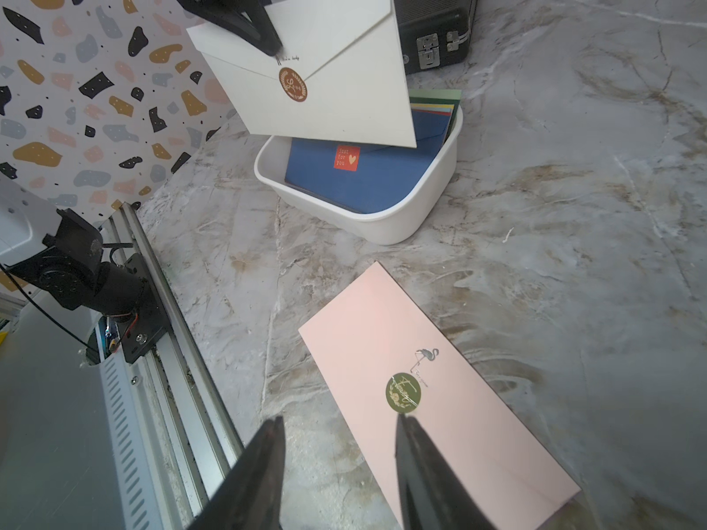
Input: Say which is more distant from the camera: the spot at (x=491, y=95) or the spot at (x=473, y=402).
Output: spot at (x=491, y=95)
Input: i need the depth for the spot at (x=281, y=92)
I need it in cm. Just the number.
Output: 28.3
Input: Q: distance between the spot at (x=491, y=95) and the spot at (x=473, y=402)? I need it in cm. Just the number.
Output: 34.0
